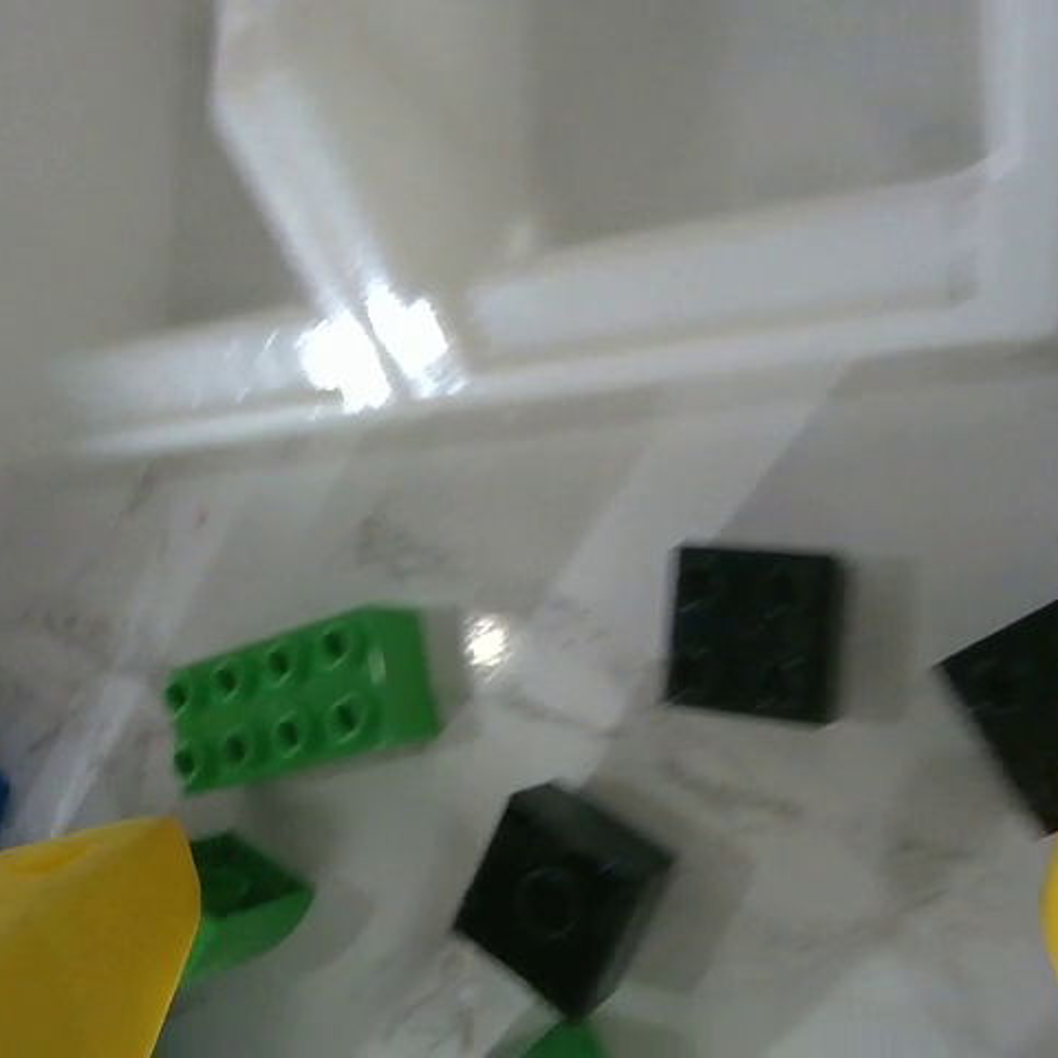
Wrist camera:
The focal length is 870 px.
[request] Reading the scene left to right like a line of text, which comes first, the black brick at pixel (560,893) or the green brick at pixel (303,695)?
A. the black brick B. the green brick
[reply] B
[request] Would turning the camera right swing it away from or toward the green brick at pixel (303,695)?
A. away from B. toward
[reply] A
